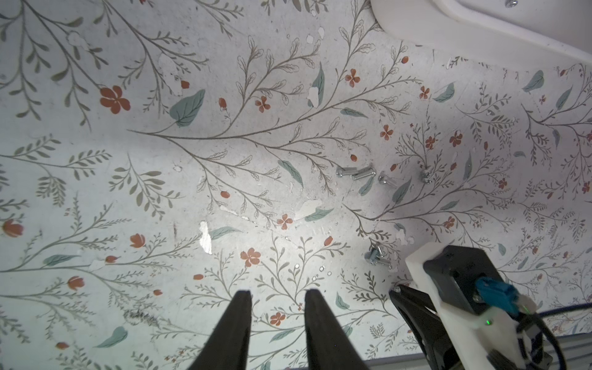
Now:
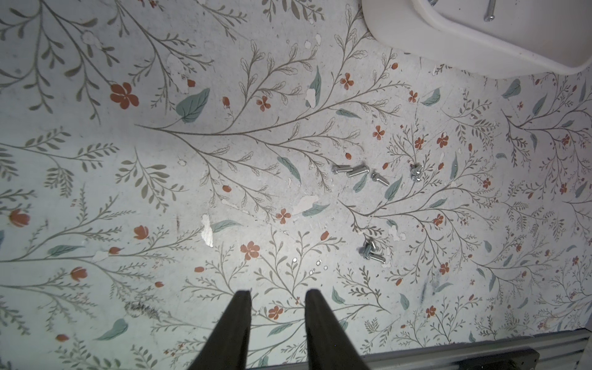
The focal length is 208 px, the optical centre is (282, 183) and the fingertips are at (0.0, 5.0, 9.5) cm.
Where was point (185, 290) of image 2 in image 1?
[185, 298]
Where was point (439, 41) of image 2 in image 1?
[456, 32]
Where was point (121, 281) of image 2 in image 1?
[118, 290]
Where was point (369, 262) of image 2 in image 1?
[375, 267]
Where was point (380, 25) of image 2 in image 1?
[389, 16]
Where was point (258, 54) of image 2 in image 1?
[256, 51]
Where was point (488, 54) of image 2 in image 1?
[511, 45]
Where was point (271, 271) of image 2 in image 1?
[272, 278]
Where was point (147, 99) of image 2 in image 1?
[139, 102]
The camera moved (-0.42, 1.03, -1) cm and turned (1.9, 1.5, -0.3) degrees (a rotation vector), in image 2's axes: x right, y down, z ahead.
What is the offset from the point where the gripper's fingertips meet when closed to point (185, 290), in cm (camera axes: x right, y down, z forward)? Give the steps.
Same point in image 1: (185, 298)
Lens distortion: small
Corrected for the turn = (185, 298) rotated by (-1.9, -1.5, 0.3) degrees = (176, 308)
Shift in y = 308 - 290 = 18 px
Pixels from centre = 308 - 183 = 125 px
Depth = (focal length · move down - pixels from centre · move ahead) / shift = (208 · 1.03 - 125 · (-1)) / 18 = (214.24 - (-125)) / 18 = 339.24 / 18 = 18.8 cm
Right of the camera ≈ -8.7 cm
Down from the camera ≈ 9.0 cm
From the fingertips = (right, down, depth) - fingertips = (-8.7, 9.0, 18.8) - (0.0, 5.0, 9.5) = (-8.7, 4.0, 9.3) cm
Between the fingers? no
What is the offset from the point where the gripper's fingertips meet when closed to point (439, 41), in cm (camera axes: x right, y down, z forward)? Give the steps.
Same point in image 1: (456, 32)
Lens distortion: small
Corrected for the turn = (456, 32) rotated by (-1.9, -1.5, 0.3) degrees = (444, 46)
Shift in x = 444 - 439 = 5 px, too small to triangulate
Depth by eye ≈ 16.7 cm
Right of the camera ≈ 12.7 cm
Down from the camera ≈ -10.8 cm
From the fingertips = (right, down, depth) - fingertips = (12.7, -10.8, 16.7) - (0.0, 5.0, 9.5) = (12.7, -15.8, 7.2) cm
Between the fingers? no
